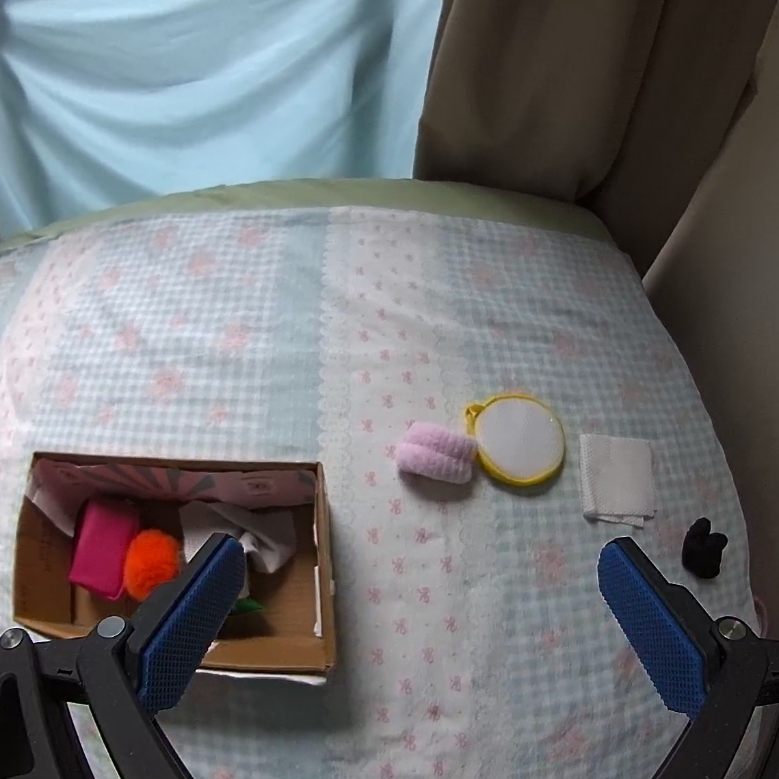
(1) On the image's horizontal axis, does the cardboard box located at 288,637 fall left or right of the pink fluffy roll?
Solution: left
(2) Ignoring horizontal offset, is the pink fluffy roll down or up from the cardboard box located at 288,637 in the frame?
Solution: up
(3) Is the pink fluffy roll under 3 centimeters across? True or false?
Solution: False
